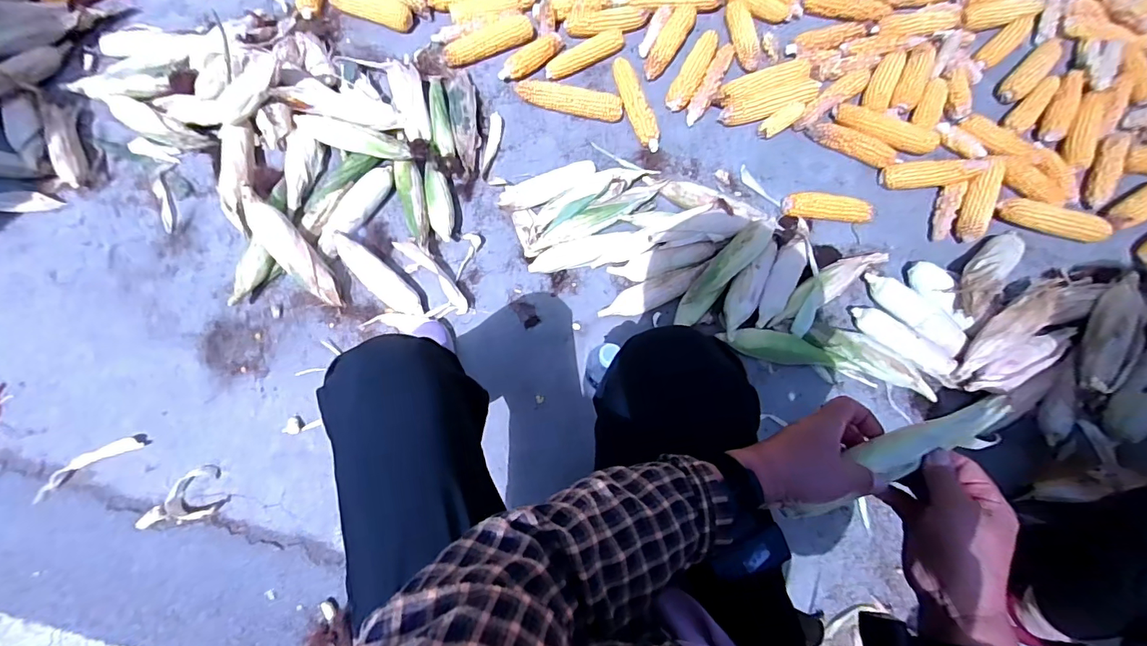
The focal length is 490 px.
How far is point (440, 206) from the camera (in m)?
0.951
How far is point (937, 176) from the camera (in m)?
0.957
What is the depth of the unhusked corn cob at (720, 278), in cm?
88.5
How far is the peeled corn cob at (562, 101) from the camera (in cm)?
104.5
